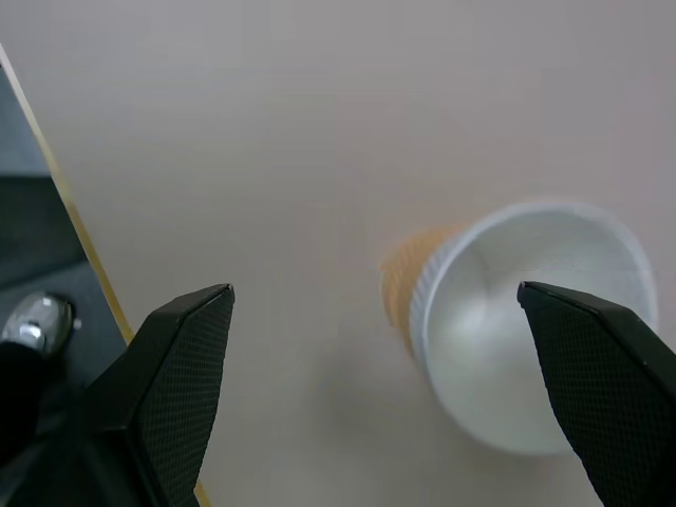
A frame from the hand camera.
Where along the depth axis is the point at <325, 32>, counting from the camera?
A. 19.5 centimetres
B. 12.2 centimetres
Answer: A
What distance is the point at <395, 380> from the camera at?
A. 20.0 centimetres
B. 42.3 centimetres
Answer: A
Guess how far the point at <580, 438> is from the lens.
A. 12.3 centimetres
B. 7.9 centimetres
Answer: B
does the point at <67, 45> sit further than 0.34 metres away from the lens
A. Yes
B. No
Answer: B
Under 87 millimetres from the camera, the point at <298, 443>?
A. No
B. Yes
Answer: A
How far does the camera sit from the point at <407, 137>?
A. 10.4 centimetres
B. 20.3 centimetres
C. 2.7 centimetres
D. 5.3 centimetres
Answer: B
